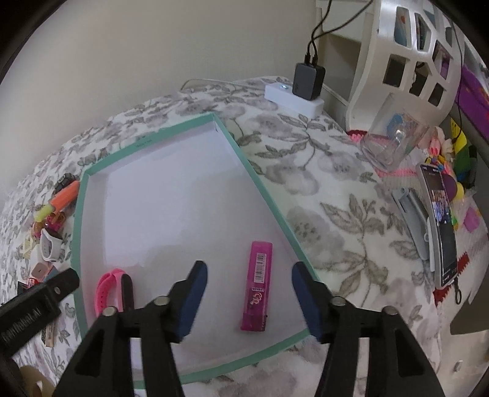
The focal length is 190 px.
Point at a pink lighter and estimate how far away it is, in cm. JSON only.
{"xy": [256, 286], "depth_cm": 14.6}
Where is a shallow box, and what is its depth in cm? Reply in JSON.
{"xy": [159, 133], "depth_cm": 23.5}
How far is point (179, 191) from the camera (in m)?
0.211
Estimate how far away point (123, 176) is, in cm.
23.1
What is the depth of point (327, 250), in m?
0.173
